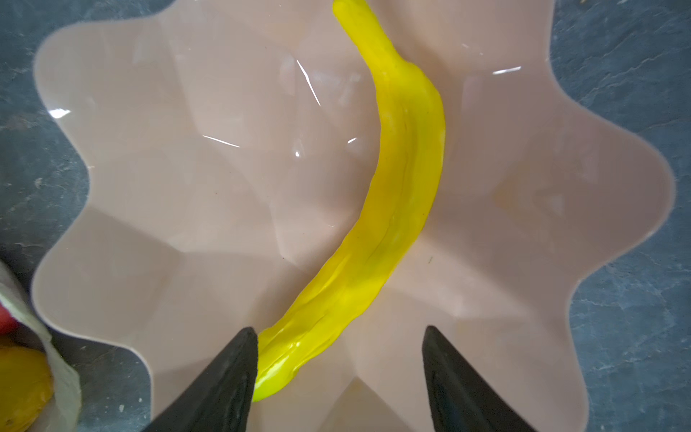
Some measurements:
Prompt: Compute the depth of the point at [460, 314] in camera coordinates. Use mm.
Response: ~166 millimeters

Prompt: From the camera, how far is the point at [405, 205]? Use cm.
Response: ~13.1 centimeters

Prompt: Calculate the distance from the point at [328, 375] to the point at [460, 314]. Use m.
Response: ~0.096 meters

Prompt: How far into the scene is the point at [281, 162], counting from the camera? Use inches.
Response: ~6.0 inches

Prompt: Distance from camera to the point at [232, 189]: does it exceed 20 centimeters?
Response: nope

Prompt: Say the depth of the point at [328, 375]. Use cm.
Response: ~15.1 centimeters

